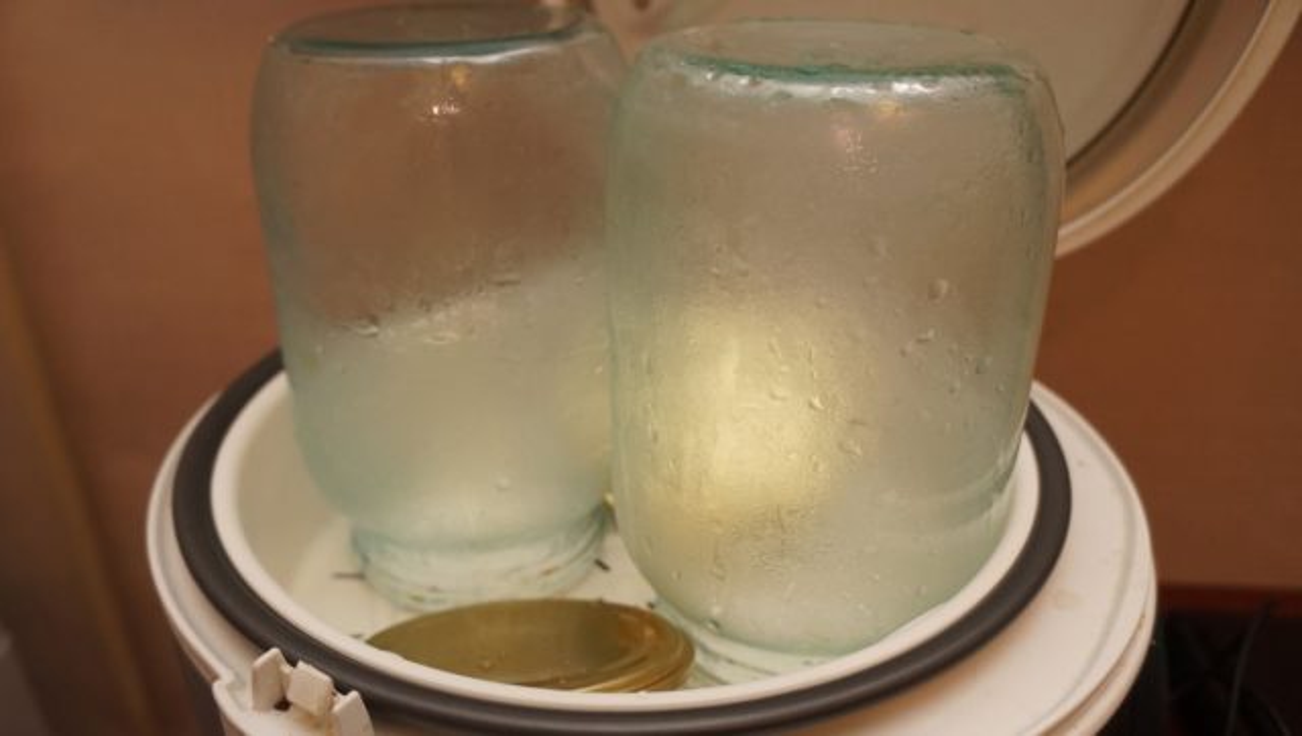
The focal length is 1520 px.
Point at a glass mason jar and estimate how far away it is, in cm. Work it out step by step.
Position in the image: (820, 320)
Endpoints: (784, 667), (857, 27)
Span in pixels = sqrt((857 - 784)^2 + (667 - 27)^2) = 644 px
Physical span: about 15.5 cm
Distance from the camera = focal length * physical span / span in pixels = 1520 * 15.5 / 644 = 36.6 cm
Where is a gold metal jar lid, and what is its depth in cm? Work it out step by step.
Position in the image: (548, 647)
Endpoints: (369, 639), (690, 655)
Span in pixels = sqrt((690 - 369)^2 + (655 - 639)^2) = 321 px
Physical span: about 8.5 cm
Distance from the camera = focal length * physical span / span in pixels = 1520 * 8.5 / 321 = 40.2 cm
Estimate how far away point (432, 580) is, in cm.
44.6
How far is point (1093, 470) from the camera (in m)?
0.43
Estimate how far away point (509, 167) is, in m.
0.41
